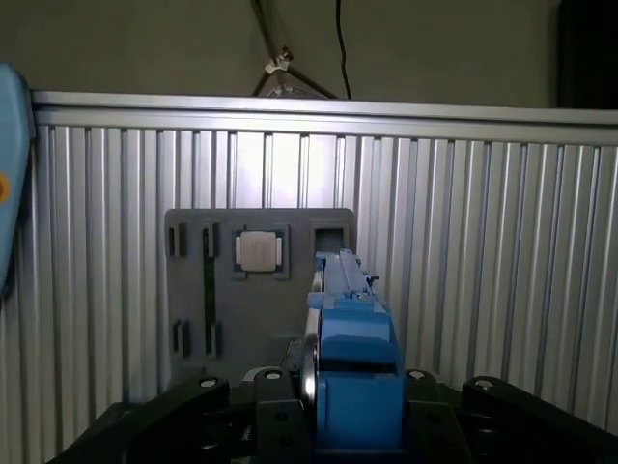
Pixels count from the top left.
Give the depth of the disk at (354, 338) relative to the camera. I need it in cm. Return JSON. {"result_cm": 10.7}
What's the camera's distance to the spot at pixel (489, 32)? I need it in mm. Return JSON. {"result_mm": 1139}
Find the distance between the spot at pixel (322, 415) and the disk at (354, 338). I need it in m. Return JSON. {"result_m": 0.022}
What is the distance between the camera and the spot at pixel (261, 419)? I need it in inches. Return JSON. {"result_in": 3.5}
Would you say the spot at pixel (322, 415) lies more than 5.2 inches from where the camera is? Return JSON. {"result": false}
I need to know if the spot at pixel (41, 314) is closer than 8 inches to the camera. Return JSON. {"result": false}
